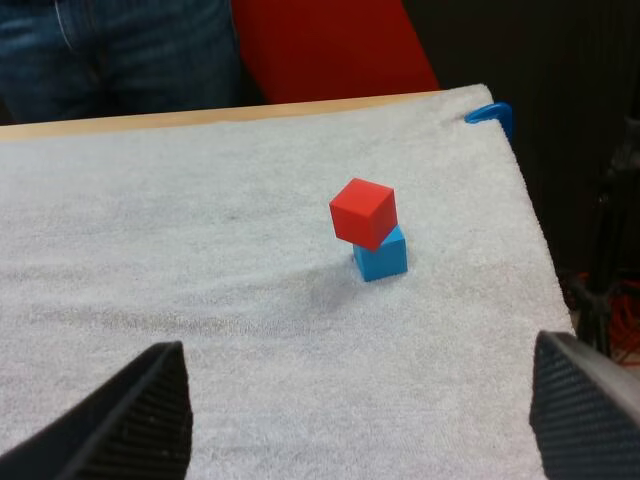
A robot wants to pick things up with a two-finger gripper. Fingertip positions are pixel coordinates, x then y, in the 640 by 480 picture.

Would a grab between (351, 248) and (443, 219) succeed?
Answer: No

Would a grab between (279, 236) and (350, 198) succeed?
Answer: No

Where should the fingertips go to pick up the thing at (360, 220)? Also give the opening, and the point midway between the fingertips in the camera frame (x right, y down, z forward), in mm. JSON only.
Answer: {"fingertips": [[329, 244], [399, 204]], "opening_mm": 77, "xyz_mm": [33, -22, 516]}

